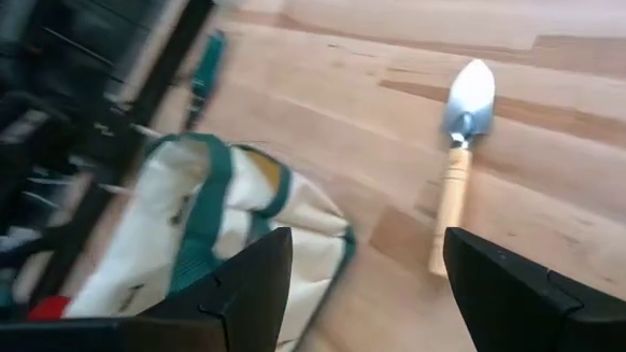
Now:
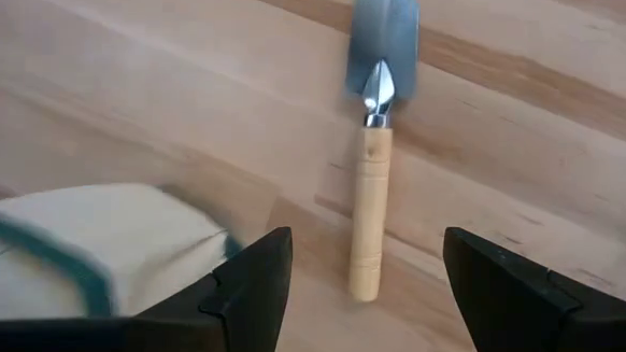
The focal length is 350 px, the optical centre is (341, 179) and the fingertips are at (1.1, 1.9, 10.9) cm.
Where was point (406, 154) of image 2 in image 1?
[482, 173]
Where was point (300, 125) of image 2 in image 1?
[411, 157]
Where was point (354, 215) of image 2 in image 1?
[437, 214]
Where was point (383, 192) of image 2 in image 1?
[460, 192]
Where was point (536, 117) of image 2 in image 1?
[580, 145]
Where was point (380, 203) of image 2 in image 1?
[456, 200]
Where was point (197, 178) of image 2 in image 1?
[338, 194]
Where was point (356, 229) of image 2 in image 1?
[437, 223]
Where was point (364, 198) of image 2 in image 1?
[444, 195]
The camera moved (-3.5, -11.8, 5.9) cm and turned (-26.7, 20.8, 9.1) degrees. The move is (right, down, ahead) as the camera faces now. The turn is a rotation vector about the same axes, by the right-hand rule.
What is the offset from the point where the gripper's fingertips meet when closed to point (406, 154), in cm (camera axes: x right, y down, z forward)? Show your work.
Same point in image 1: (482, 173)
Lens distortion: small
Corrected for the turn = (482, 173) rotated by (26.7, -20.8, -9.1) degrees = (339, -13)
Disparity in y = -13 - 154 = -167 px
Pixels from centre = -13 - 179 = -192 px
Depth = (focal length * move down - pixels from centre * move ahead) / disparity = (350 * (-11.8) - (-192) * 5.9) / (-167) = (-4130 - (-1132.8)) / (-167) = -2997.2 / (-167) = 17.9 cm
Right of the camera = (x - centre x) * depth / focal length = (406 - 341) * 17.9 / 350 = 3.3 cm
Down from the camera = (y - centre y) * depth / focal length = (154 - 179) * 17.9 / 350 = -1.3 cm
From the fingertips = (right, down, depth) - fingertips = (3.3, -1.3, 17.9) - (1.1, 1.9, 10.9) = (2.2, -3.2, 7.0) cm
Is that point where the fingertips would close? no
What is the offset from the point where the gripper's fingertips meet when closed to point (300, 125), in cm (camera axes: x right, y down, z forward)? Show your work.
Same point in image 1: (411, 157)
Lens distortion: small
Corrected for the turn = (411, 157) rotated by (26.7, -20.8, -9.1) degrees = (261, -28)
Disparity in y = -28 - 125 = -153 px
Pixels from centre = -28 - 179 = -207 px
Depth = (focal length * move down - pixels from centre * move ahead) / disparity = (350 * (-11.8) - (-207) * 5.9) / (-153) = (-4130 - (-1221.3)) / (-153) = -2908.7 / (-153) = 19.0 cm
Right of the camera = (x - centre x) * depth / focal length = (300 - 341) * 19.0 / 350 = -2.2 cm
Down from the camera = (y - centre y) * depth / focal length = (125 - 179) * 19.0 / 350 = -2.9 cm
From the fingertips = (right, down, depth) - fingertips = (-2.2, -2.9, 19.0) - (1.1, 1.9, 10.9) = (-3.3, -4.8, 8.1) cm
Is that point where the fingertips would close? no
